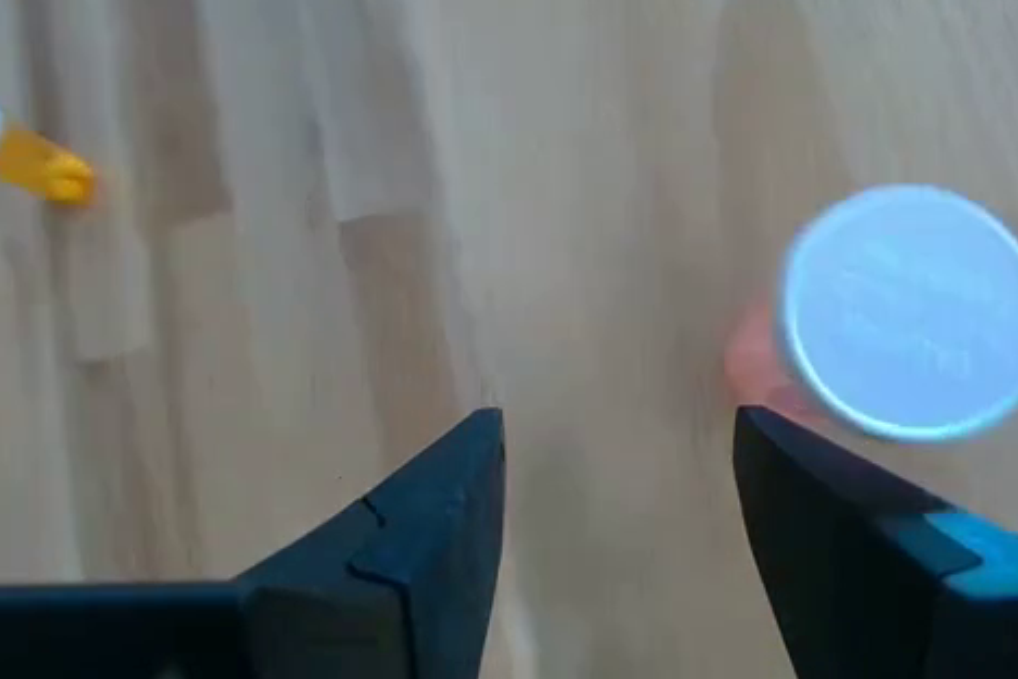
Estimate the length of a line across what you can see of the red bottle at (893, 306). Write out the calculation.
True size ≈ 2.7 cm
Edges: (872, 434), (915, 185)
Apparent size = √((915 − 872)² + (434 − 185)²) = 253 px
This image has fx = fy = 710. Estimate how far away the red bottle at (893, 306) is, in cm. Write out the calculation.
Depth = focal length × true size / apparent size = 710 × 2.7 / 253 = 7.6 cm
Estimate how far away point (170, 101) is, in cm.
31.7
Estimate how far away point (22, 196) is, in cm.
31.4
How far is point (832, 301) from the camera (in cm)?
7.3
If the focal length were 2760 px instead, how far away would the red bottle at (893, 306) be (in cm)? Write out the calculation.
Depth = focal length × true size / apparent size = 2760 × 2.7 / 253 = 29.5 cm
